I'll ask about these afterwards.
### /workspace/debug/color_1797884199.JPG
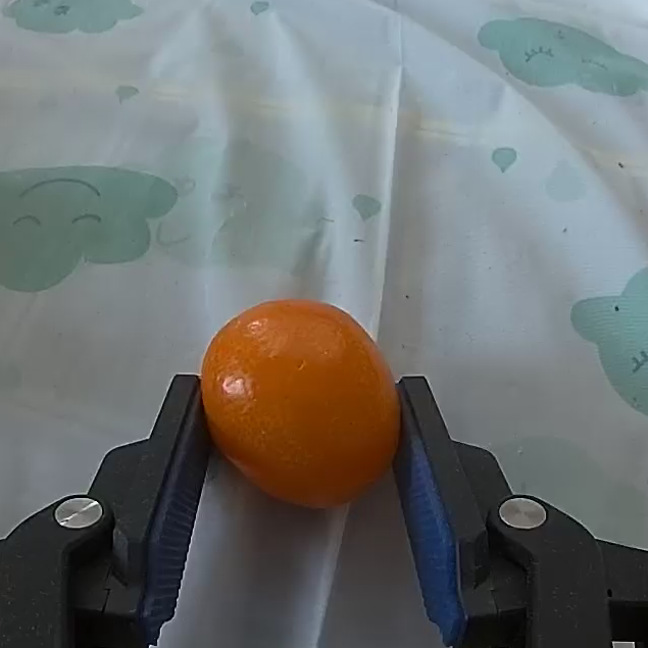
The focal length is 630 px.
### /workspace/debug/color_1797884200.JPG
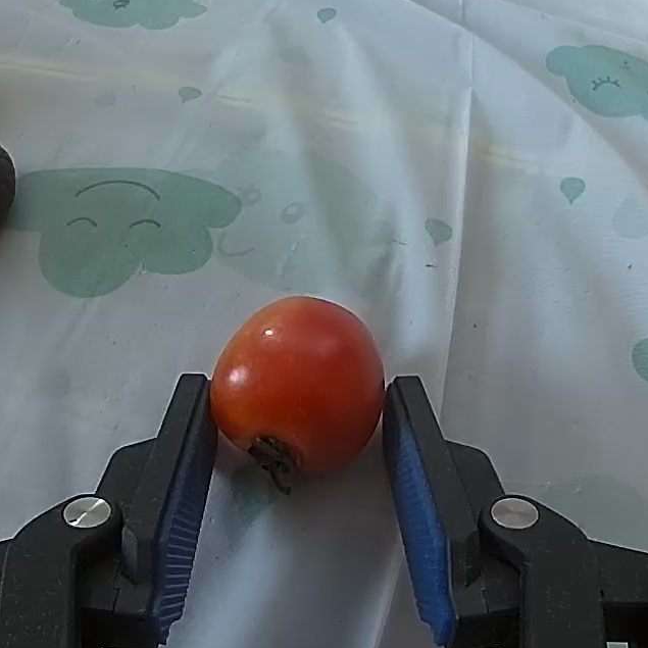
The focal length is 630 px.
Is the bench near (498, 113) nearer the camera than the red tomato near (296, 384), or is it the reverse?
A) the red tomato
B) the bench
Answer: A)
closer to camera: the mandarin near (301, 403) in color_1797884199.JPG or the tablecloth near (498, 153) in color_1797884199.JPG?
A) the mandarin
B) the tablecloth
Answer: A)
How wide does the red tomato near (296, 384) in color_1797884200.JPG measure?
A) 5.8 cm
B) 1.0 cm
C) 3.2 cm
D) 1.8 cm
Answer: C)
